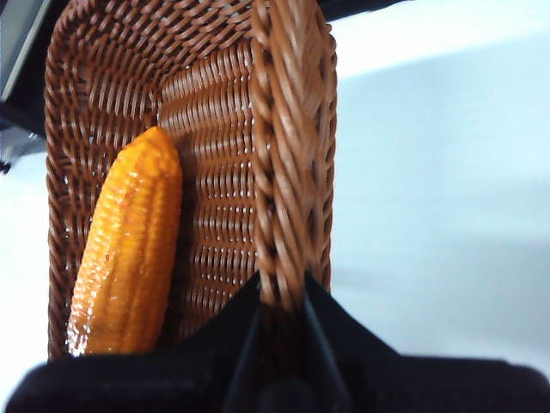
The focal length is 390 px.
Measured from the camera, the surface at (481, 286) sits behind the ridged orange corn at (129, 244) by 7 cm.
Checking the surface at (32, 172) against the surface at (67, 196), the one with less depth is the surface at (67, 196).
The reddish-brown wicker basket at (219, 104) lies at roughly 22 cm from the camera.
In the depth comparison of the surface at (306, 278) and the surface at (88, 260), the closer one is the surface at (306, 278).
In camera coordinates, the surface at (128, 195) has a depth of 20 cm.
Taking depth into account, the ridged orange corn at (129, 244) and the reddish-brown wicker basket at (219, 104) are 9 cm apart.
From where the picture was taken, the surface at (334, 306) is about 10 cm away.
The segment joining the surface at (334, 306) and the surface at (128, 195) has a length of 14 cm.
